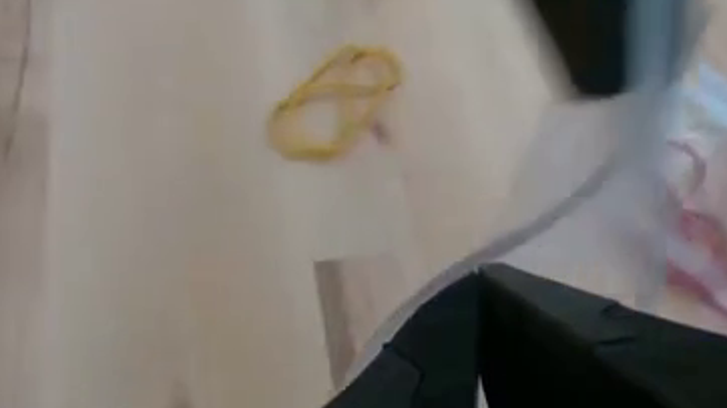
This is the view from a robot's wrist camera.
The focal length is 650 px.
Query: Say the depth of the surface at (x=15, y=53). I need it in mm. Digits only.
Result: 260
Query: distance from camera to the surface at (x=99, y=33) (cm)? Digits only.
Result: 27
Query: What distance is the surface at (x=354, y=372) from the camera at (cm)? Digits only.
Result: 23
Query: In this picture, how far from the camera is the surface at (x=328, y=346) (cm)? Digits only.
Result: 23
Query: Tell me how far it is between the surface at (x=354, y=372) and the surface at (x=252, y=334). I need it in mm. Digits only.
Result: 38
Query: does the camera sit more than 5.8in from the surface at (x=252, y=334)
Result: Yep.
